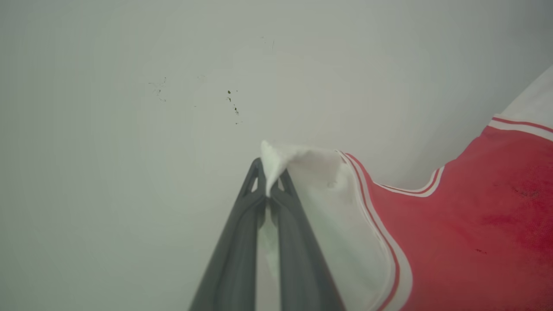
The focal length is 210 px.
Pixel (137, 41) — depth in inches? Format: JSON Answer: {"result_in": 11.6}
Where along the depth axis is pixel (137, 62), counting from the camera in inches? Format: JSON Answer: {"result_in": 11.8}
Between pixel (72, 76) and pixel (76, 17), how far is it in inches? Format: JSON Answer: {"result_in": 3.2}
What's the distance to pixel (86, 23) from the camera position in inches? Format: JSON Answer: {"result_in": 11.0}
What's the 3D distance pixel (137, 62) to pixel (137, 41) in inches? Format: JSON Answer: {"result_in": 1.2}
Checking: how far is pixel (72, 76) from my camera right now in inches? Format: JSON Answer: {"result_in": 11.3}
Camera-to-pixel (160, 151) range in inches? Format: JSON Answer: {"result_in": 13.0}
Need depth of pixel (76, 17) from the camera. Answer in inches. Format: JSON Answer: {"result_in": 10.9}
